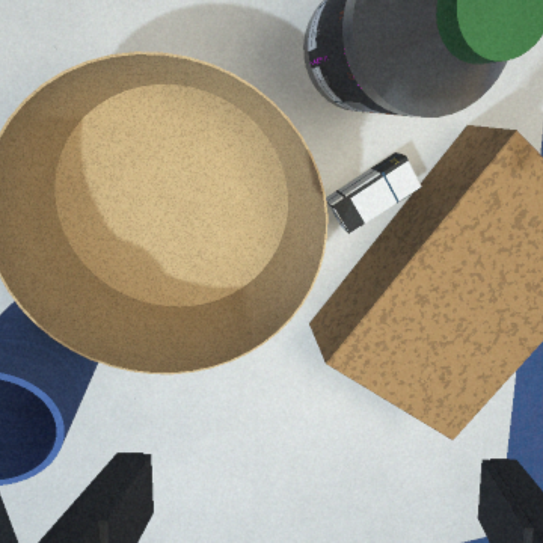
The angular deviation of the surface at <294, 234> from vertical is 12°.
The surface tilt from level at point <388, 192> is 0°.
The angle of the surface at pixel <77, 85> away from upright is 8°.
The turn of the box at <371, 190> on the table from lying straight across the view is 33°.
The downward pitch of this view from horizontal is 69°.
